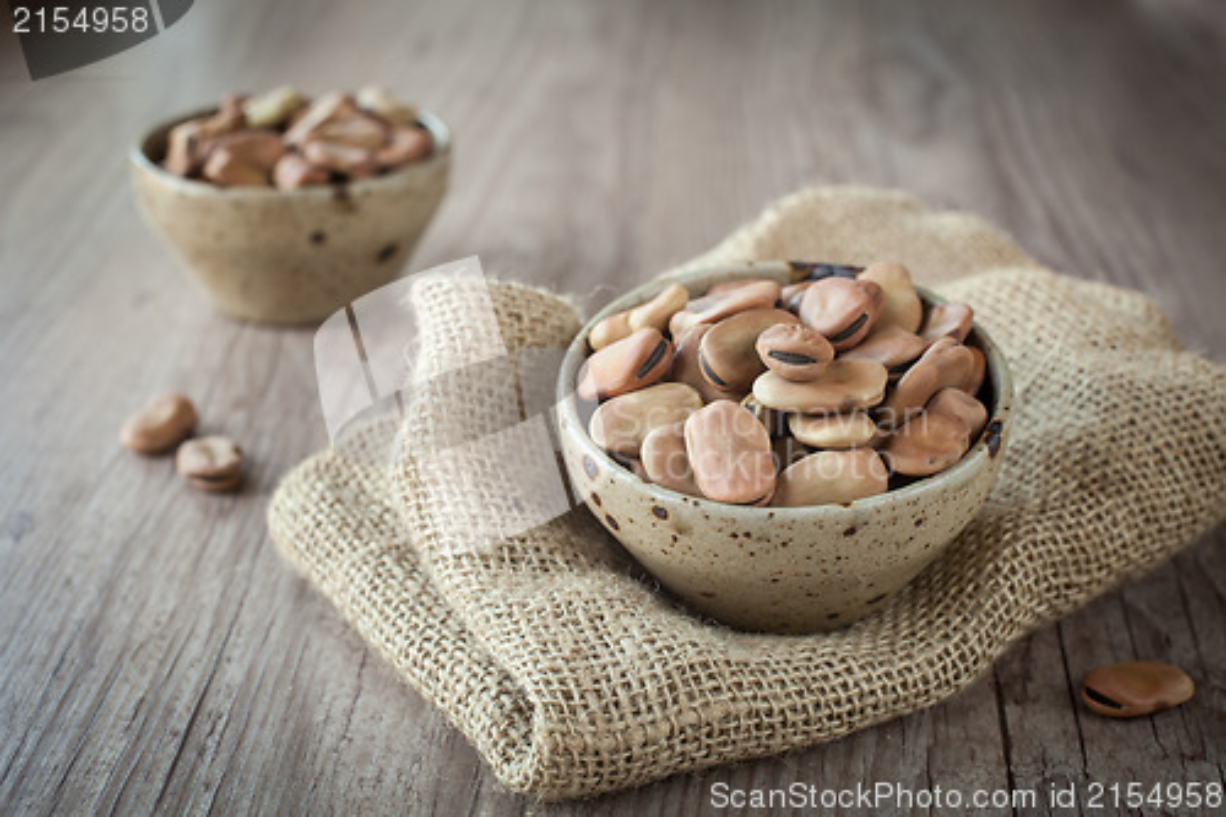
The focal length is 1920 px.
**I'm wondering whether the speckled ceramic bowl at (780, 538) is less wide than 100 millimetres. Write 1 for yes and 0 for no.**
1

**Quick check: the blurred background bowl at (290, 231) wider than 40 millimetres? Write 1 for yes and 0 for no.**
1

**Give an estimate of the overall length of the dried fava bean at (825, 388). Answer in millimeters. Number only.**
23

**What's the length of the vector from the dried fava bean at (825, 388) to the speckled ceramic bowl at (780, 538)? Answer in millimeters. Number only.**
29

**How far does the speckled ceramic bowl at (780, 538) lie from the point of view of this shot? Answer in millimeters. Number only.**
337

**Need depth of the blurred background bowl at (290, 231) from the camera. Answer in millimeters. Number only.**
471

